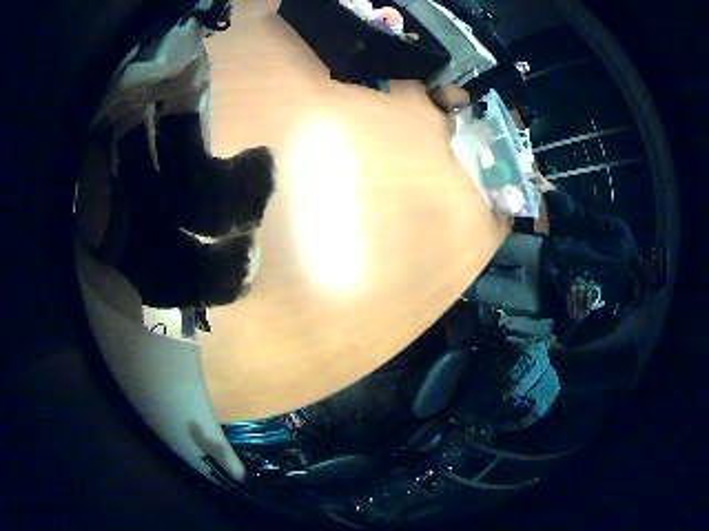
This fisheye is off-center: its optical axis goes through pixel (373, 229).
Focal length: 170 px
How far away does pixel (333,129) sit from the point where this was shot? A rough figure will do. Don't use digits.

Ten inches

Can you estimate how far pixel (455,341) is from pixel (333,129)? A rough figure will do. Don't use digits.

Seventy-three inches

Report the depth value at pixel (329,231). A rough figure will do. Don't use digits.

Nine inches

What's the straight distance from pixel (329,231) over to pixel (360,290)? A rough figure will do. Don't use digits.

Four inches

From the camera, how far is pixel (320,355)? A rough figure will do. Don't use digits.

Eight inches

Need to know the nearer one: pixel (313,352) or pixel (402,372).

Pixel (313,352)

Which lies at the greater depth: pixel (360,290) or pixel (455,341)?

Pixel (455,341)

